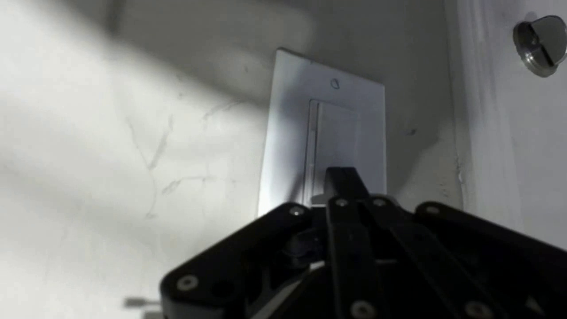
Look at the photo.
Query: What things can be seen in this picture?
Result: A wall, a light switch with its plate, a round metal fitting, and a black gripper
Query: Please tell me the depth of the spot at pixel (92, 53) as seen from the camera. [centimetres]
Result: 16
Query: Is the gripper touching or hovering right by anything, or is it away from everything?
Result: Right at the lower part of the switch
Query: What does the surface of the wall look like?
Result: It is pale with thin, crack-like marks and some shadows across it.
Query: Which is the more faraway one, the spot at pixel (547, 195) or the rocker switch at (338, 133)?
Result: spot at pixel (547, 195)
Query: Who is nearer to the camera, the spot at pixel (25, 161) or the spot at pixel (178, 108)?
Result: spot at pixel (25, 161)
